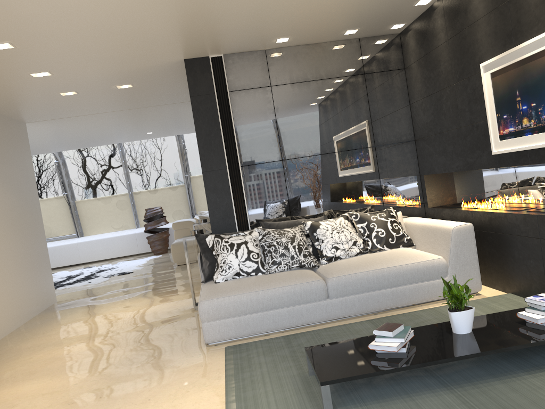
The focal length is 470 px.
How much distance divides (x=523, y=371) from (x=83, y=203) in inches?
476

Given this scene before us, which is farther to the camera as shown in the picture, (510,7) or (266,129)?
(266,129)

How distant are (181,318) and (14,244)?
284 centimetres

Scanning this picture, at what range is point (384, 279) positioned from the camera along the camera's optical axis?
4297 millimetres

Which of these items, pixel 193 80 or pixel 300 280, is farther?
pixel 193 80

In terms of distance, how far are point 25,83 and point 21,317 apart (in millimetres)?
3052

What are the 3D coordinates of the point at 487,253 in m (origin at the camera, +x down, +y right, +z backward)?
(0.47, 2.08, -4.56)

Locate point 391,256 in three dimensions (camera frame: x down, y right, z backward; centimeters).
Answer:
(51, 115, -457)

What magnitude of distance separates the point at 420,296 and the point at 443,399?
1821mm

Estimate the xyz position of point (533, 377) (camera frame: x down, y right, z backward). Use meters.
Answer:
(0.98, 1.48, -2.68)

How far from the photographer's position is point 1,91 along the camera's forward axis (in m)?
5.56

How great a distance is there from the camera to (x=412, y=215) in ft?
18.9

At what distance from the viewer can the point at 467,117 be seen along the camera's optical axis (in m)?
4.55

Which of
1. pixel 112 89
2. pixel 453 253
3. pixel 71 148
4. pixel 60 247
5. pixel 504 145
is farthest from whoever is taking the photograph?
pixel 60 247

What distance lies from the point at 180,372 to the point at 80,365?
1.16 metres

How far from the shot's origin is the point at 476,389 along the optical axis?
8.65ft

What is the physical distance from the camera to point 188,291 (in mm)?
6780

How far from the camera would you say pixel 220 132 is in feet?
18.0

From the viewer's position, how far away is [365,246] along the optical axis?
197 inches

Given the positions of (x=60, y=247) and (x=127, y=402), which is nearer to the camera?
(x=127, y=402)

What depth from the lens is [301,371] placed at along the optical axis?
327cm

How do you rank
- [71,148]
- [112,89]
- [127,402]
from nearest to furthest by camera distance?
1. [127,402]
2. [112,89]
3. [71,148]

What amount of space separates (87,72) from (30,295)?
3.35 m
